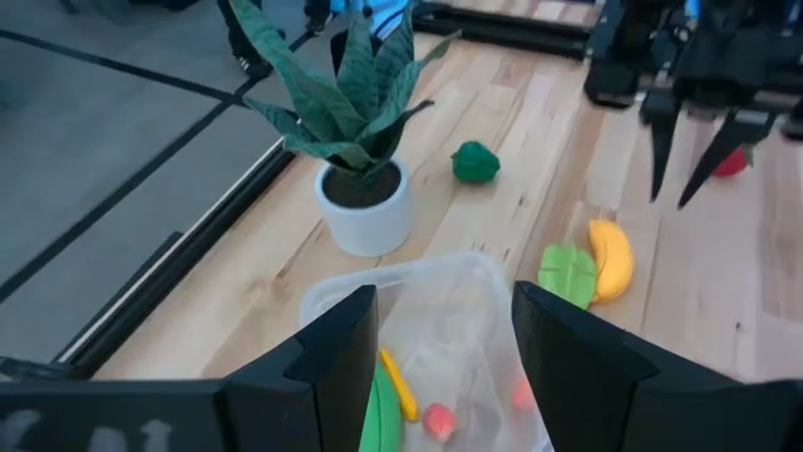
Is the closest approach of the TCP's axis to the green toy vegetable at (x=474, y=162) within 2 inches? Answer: Nope.
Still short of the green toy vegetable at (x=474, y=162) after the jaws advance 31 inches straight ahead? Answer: Nope.
